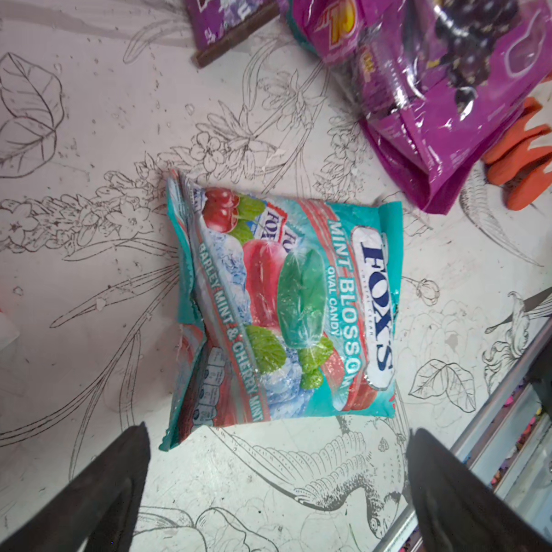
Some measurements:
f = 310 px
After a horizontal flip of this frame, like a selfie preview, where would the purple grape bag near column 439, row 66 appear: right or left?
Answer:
left
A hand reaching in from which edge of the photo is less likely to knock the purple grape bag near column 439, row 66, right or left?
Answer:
left
